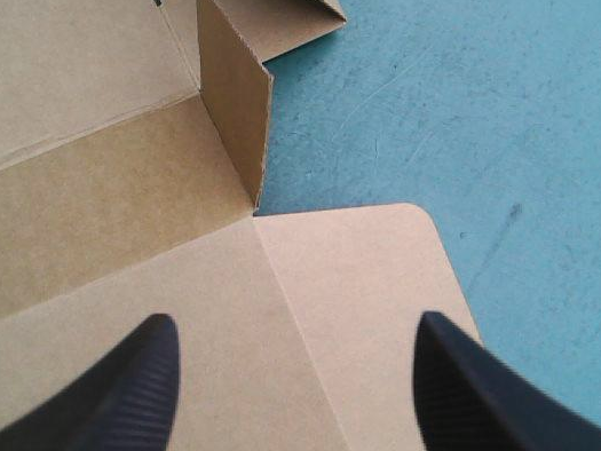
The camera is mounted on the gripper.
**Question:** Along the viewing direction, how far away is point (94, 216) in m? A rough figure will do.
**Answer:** ~0.33 metres.

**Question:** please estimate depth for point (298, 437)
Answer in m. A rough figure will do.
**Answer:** ~0.33 metres.

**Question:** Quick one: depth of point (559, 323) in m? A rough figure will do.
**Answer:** ~0.36 metres.

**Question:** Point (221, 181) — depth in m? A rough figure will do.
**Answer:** ~0.33 metres.

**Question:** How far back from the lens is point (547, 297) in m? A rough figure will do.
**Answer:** ~0.36 metres.

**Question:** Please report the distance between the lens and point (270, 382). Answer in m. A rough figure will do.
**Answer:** ~0.33 metres.

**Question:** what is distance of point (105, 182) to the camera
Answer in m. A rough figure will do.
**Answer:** ~0.33 metres.

